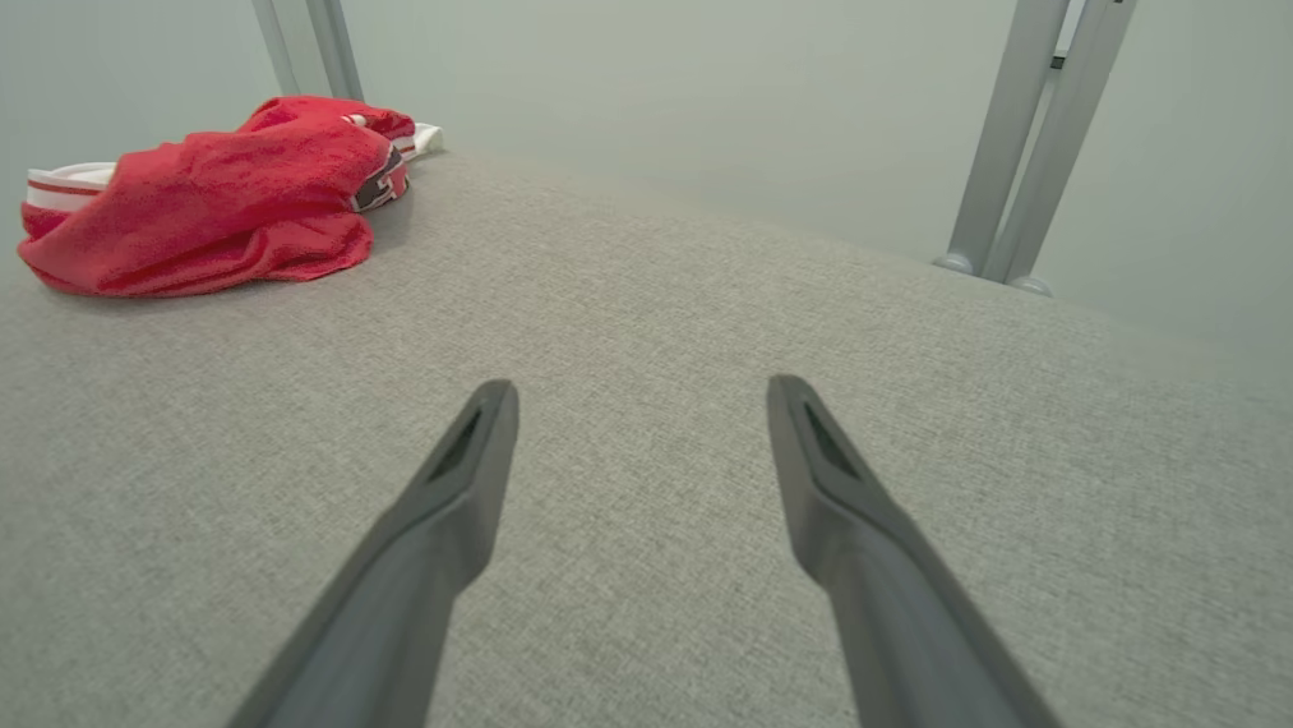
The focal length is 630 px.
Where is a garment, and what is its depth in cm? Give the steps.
Pixel: (211, 196)
Opposite edges: (220, 131), (240, 283)
Span in the image = √((240 - 220)² + (283 - 131)²) = 153 px
Real span ≈ 7.5 cm
Depth = focal length · real span / span in the image = 630 · 7.5 / 153 = 30.9 cm
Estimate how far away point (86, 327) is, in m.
0.31
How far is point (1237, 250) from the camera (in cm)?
46.7
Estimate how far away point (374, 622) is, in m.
0.07
